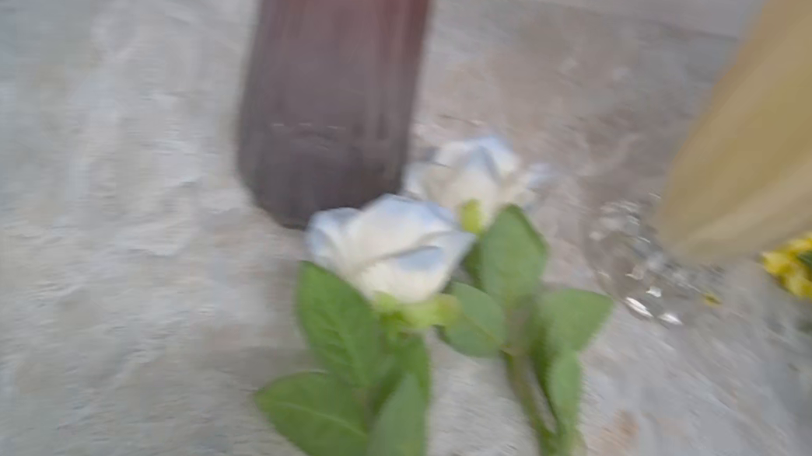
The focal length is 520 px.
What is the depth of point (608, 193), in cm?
36.7
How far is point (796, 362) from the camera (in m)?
0.32
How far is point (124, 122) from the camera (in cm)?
31.6
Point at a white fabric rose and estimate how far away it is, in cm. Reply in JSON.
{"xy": [397, 245], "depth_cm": 24.4}
